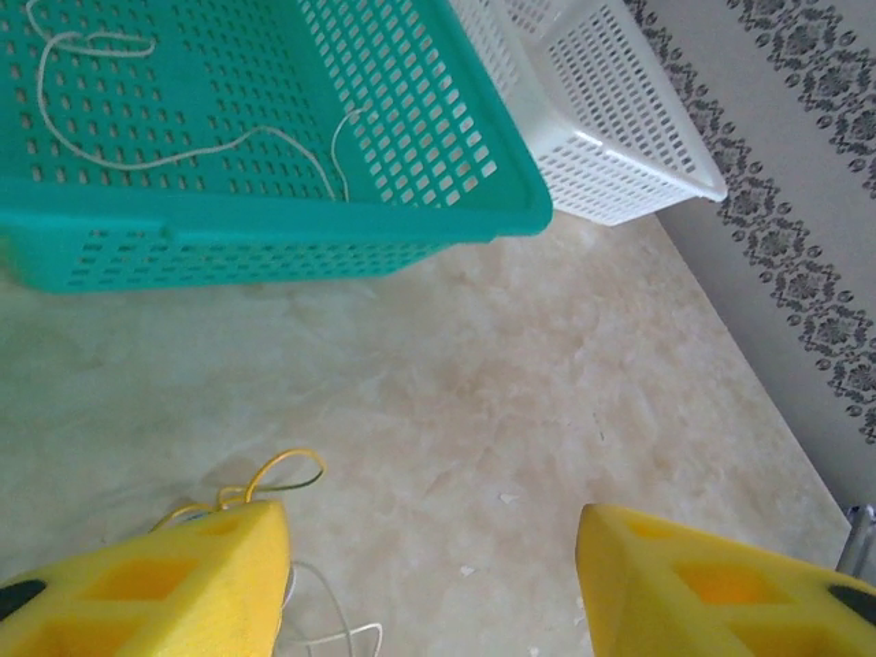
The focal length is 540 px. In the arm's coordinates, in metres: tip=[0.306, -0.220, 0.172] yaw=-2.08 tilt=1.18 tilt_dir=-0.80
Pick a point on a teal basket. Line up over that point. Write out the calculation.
Teal basket: at (433, 156)
Where the gripper would land: (189, 629)
Error right in the image ≈ 0.057 m
Error up in the image ≈ 0.245 m
Image right, in the arm's axes = (cos(yaw), sin(yaw)) = (cos(-2.08), sin(-2.08)) = (-0.487, -0.873)
Image up, in the arm's axes = (-sin(yaw), cos(yaw)) = (0.873, -0.487)
Move = error right × image right + error up × image up = 0.057 × (-0.487, -0.873) + 0.245 × (0.873, -0.487) = (0.186, -0.169) m
New position = tip + move = (0.306, -0.220) + (0.186, -0.169) = (0.492, -0.389) m
Length of the move = √(0.186² + (-0.169)²) = 0.251 m
Lined up already (within 0.02 m)? 0.251 ≥ 0.02, so no
